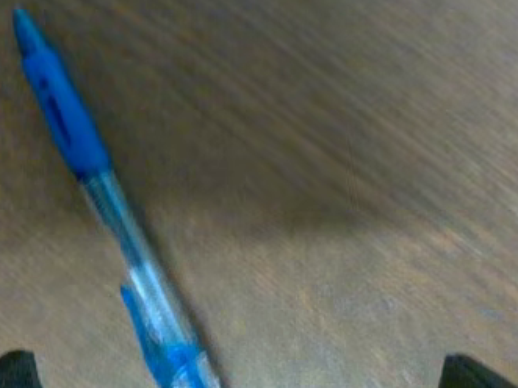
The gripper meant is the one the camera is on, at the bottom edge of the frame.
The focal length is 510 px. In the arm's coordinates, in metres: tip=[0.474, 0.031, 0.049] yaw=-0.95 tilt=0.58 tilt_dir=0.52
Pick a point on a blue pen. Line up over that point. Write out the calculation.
Blue pen: at (174, 354)
Going straight down, the gripper lands at: (227, 334)
Error right in the picture ≈ -0.015 m
Error up in the picture ≈ -0.005 m
Picture right, in the arm's axes = (cos(yaw), sin(yaw)) = (cos(-0.95), sin(-0.95)) = (0.582, -0.813)
Picture up, in the arm's axes = (-sin(yaw), cos(yaw)) = (0.813, 0.582)
Move = error right * picture right + error up * picture up = -0.015 * (0.582, -0.813) + (-0.005) * (0.813, 0.582) = (-0.013, 0.009) m
Goal = tip + move = (0.474, 0.031) + (-0.013, 0.009) = (0.461, 0.040) m
Distance to move = sqrt((-0.013)^2 + 0.009^2) = 0.016 m
Already lined up (within 0.02 m)? 0.016 < 0.02, so yes
